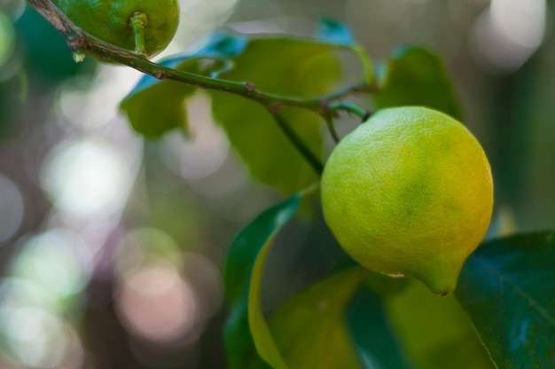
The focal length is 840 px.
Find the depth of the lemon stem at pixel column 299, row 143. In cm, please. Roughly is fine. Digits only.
35
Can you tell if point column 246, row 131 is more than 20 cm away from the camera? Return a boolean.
True
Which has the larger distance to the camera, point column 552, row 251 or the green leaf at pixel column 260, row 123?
green leaf at pixel column 260, row 123
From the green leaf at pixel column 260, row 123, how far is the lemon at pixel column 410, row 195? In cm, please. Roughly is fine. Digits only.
15
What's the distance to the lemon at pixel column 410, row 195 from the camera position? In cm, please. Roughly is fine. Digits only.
28
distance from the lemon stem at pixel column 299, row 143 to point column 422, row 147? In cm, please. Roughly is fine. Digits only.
8
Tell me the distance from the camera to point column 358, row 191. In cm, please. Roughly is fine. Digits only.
29
